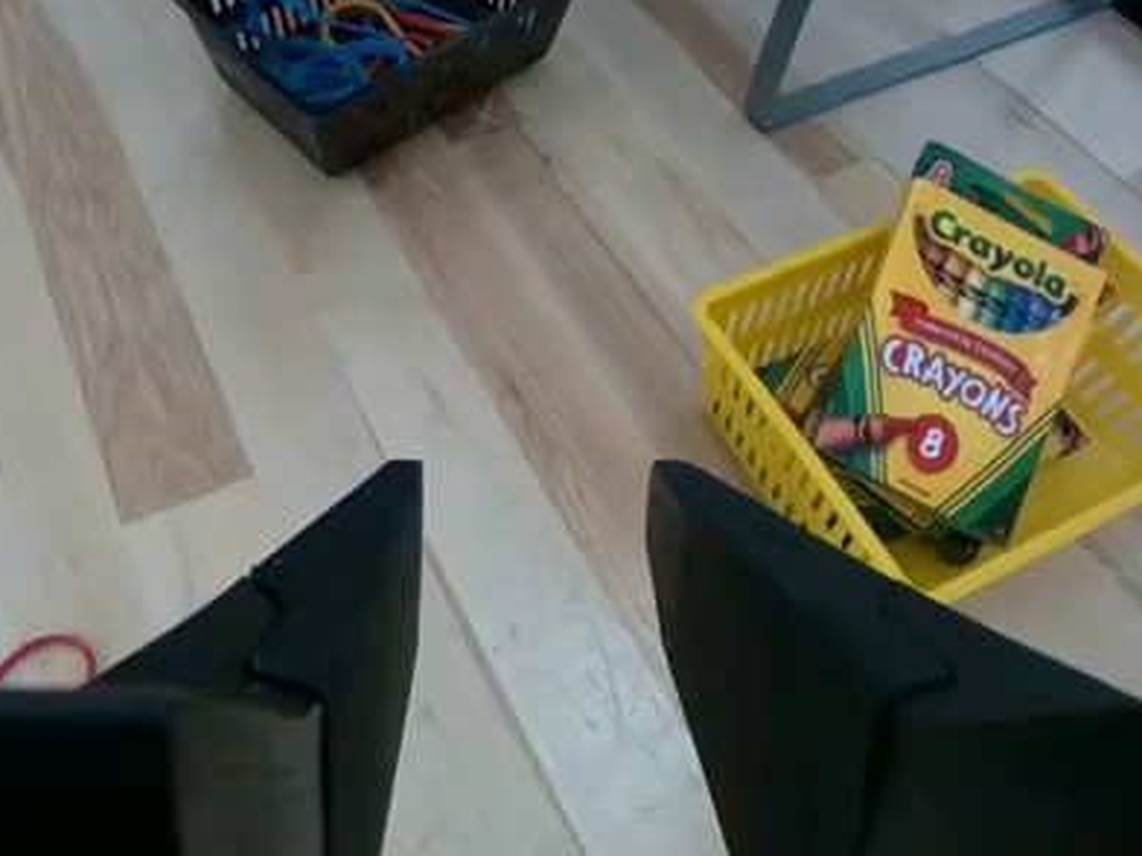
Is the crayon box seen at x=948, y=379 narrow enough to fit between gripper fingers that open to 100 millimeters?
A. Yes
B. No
A
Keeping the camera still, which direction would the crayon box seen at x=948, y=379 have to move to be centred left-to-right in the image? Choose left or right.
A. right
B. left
B
